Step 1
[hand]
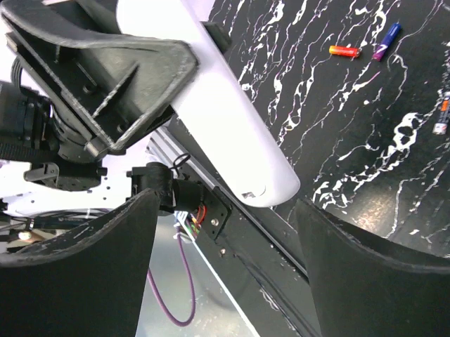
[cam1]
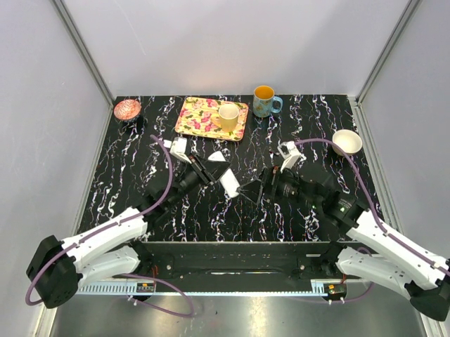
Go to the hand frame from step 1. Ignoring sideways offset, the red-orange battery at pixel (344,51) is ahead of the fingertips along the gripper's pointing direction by 28 centimeters.
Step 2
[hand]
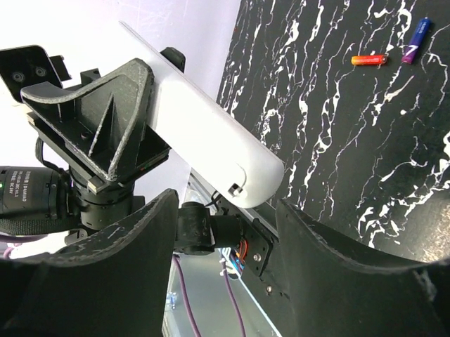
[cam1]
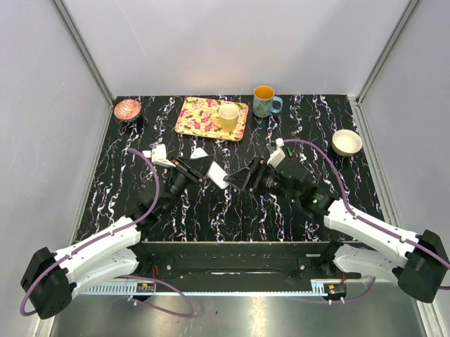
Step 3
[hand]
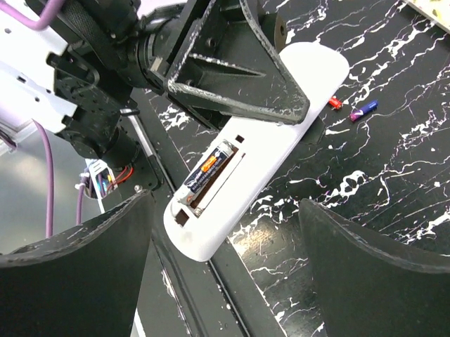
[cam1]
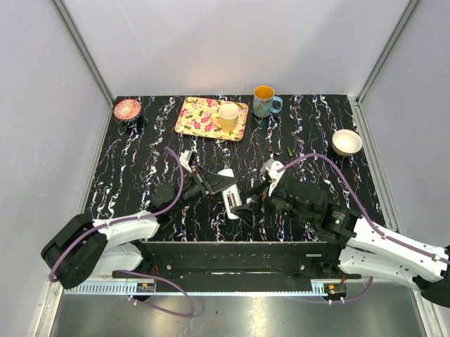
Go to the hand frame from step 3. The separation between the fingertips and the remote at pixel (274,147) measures 4 centimeters.
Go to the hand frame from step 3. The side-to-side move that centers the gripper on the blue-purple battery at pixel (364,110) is 20 centimeters right.
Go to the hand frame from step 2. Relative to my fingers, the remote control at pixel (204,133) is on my left.
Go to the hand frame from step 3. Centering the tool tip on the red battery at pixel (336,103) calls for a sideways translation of 17 centimeters right.
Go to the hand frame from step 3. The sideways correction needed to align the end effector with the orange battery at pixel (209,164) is 1 centimeter left.
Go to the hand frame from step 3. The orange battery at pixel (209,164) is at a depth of 16 centimeters.
